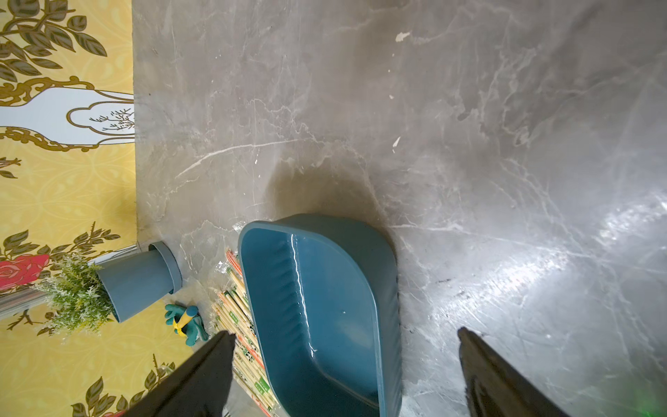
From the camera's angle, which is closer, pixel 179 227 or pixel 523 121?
pixel 523 121

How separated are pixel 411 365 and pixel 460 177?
0.616ft

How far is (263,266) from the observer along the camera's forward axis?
0.873 feet

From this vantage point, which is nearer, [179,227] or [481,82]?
[481,82]

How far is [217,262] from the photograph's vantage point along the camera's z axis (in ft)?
1.467

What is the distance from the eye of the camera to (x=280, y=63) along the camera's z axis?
23.4 centimetres

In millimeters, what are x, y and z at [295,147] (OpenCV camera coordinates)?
(-45, -62, 253)

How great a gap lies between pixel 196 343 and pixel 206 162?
0.568 m

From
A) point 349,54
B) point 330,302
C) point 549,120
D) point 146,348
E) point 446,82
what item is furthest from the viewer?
point 146,348

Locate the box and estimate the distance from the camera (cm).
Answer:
(325,307), 28.5 cm

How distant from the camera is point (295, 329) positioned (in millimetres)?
312

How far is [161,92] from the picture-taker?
0.388 m

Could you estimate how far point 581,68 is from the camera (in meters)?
0.123

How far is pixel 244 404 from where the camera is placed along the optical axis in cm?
58.2

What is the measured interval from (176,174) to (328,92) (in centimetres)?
37.6

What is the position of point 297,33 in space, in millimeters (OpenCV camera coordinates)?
(-37, -151, 215)

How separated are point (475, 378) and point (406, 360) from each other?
0.635 feet

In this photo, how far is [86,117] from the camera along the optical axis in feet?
1.484
